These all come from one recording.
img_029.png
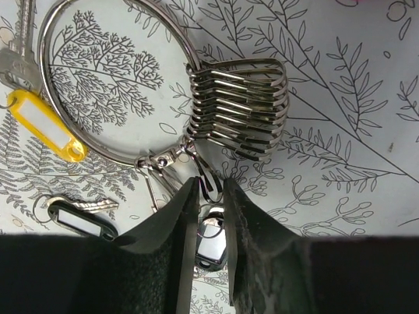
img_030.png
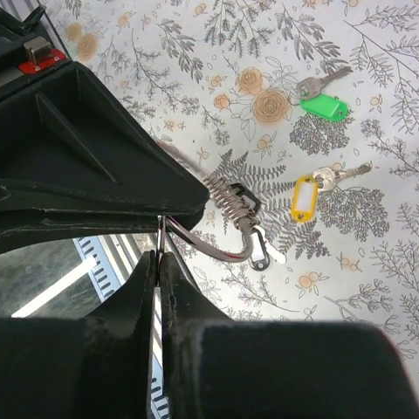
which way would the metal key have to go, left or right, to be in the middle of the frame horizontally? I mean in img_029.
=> right
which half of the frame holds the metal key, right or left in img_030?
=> right
